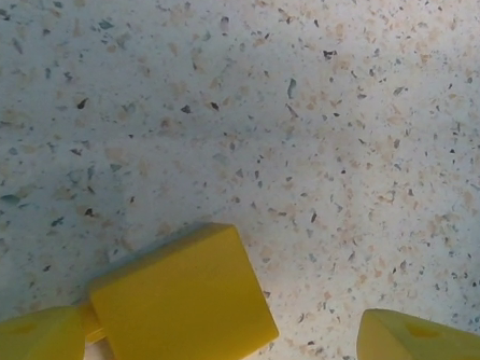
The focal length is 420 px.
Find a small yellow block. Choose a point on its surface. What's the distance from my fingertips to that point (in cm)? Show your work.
Where the fingertips would meet: at (219, 329), depth ~ 9.3 cm
Small yellow block: at (182, 309), depth ~ 9.9 cm
Ahead = object depth - fingertip depth = 9.9 - 9.3 = 0.6 cm
Right of the fingertips ~ -0.9 cm
Down from the fingertips ~ -0.2 cm
Total distance = sqrt(ahead**2 + right**2 + down**2) = sqrt(0.6**2 + (-0.9)**2 + (-0.2)**2) = 1.1 cm
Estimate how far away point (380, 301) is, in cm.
13.6
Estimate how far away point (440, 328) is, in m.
0.078
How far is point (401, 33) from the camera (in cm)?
14.7
